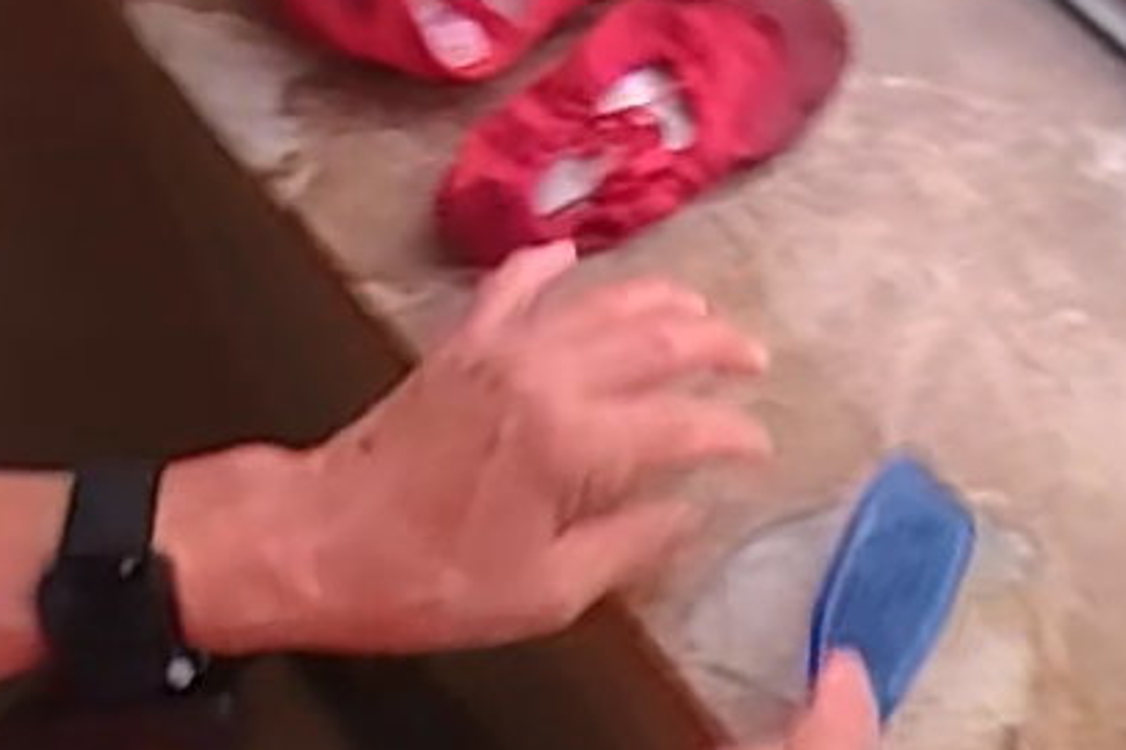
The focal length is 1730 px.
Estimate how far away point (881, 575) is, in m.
0.511
